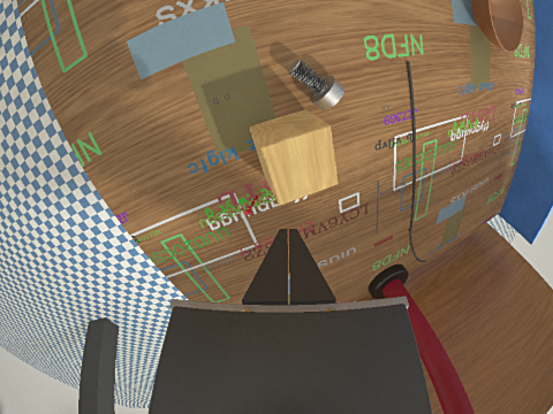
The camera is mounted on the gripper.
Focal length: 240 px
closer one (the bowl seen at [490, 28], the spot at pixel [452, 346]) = bowl seen at [490, 28]
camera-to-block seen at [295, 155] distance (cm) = 17.6
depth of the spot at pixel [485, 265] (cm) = 47.1
